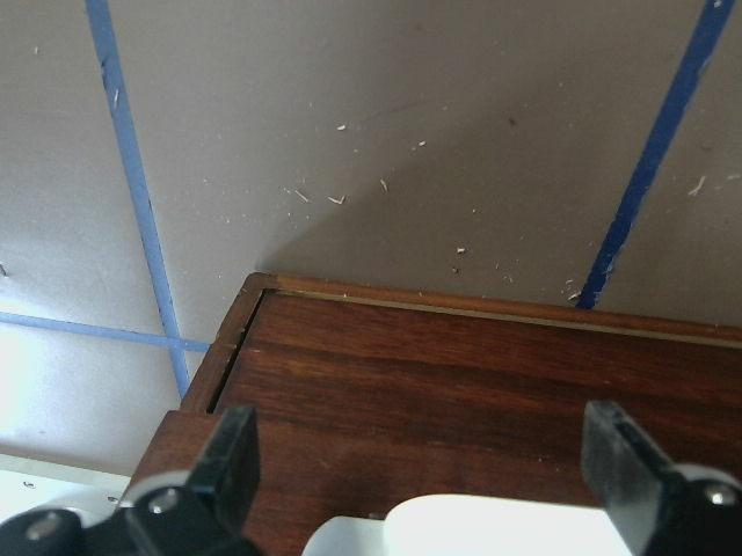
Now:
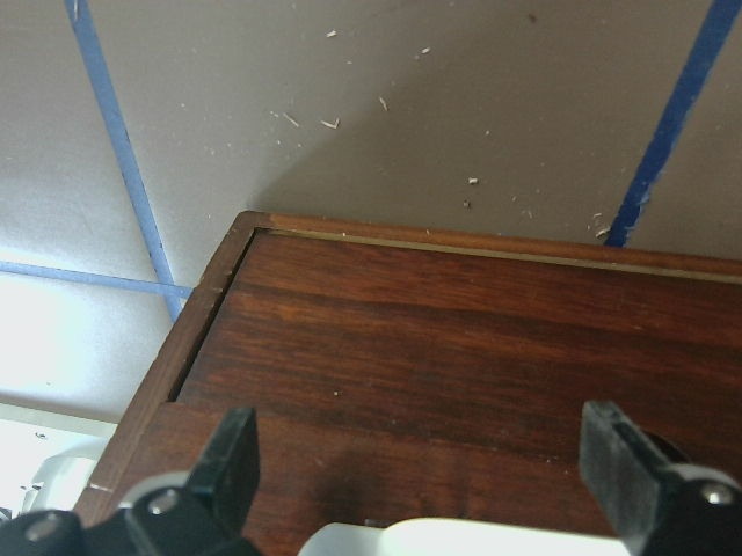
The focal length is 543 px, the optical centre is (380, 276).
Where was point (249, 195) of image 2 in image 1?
[258, 259]
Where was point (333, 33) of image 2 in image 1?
[343, 126]
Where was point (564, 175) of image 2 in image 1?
[539, 247]
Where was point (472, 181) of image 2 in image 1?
[460, 250]
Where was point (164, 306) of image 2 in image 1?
[168, 358]
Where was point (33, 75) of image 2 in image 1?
[68, 151]
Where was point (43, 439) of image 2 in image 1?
[31, 488]
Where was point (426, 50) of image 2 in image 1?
[422, 143]
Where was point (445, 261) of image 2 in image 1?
[436, 320]
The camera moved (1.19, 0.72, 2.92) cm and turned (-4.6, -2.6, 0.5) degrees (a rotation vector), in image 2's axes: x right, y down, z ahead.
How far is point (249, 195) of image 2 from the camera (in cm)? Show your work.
Same point in image 1: (258, 259)
Lens distortion: small
Without the rotation = (258, 259) rotated by (4.6, 2.6, -0.5) degrees = (283, 216)
Parallax in x = 283 - 249 = 34 px
Pixels from centre = 283 - 380 = -97 px
Depth = (focal length * move right - pixels from centre * move ahead) / parallax = (543 * 1.19 - (-97) * 2.92) / 34 = (646.17 - (-283.24)) / 34 = 929.41 / 34 = 27.3 cm
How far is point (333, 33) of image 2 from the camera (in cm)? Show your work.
Same point in image 1: (343, 126)
Lens distortion: small
Without the rotation = (343, 126) rotated by (4.6, 2.6, -0.5) degrees = (366, 79)
Parallax in y = 79 - 33 = 46 px
Pixels from centre = 79 - 276 = -197 px
Depth = (focal length * move down - pixels from centre * move ahead) / parallax = (543 * 0.72 - (-197) * 2.92) / 46 = (390.96 - (-575.24)) / 46 = 966.2 / 46 = 21.0 cm
